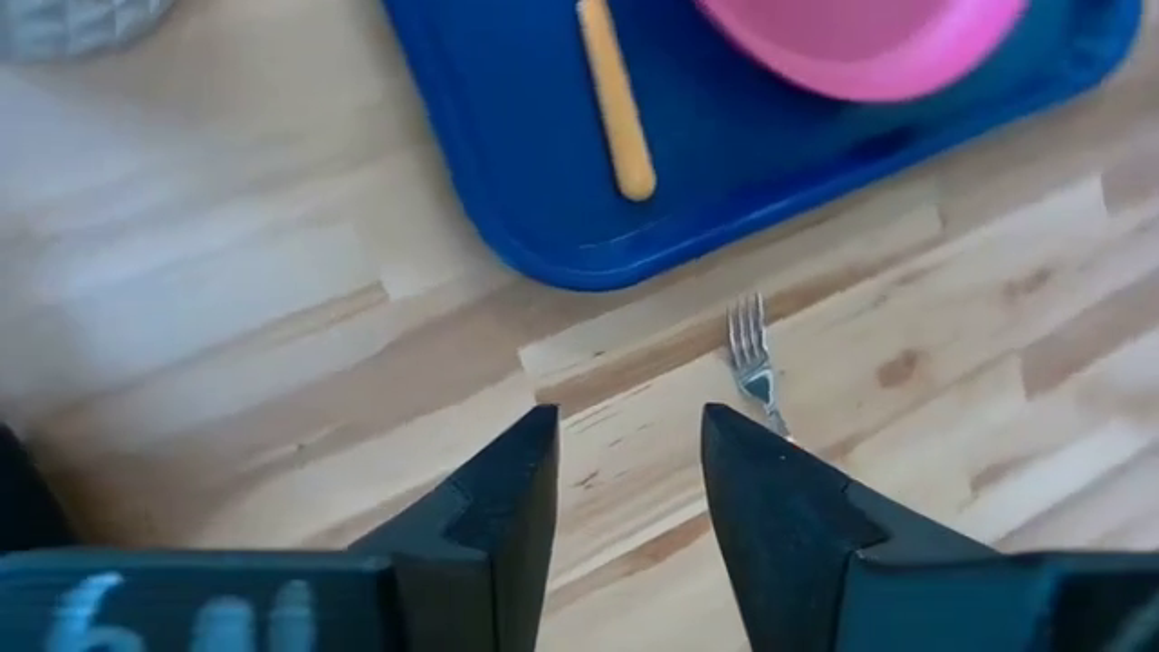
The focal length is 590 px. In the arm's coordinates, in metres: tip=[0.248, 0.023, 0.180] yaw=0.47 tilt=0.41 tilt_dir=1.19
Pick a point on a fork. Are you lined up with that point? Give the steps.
Fork: at (754, 373)
Spot straight below the gripper: (485, 339)
Gap right in the image: about 0.156 m
Gap up in the image: about -0.024 m
Image right, in the arm's axes = (cos(yaw), sin(yaw)) = (cos(0.47), sin(0.47)) = (0.892, 0.453)
Image up, in the arm's axes = (-sin(yaw), cos(yaw)) = (-0.453, 0.892)
Move = gap right * image right + gap up * image up = 0.156 * (0.892, 0.453) + (-0.024) * (-0.453, 0.892) = (0.150, 0.049) m
Target = tip + move = (0.248, 0.023) + (0.150, 0.049) = (0.398, 0.072) m
Distance to move = sqrt(0.150^2 + 0.049^2) = 0.158 m
Lined up (within 0.02 m)? 0.158 >= 0.02, so no
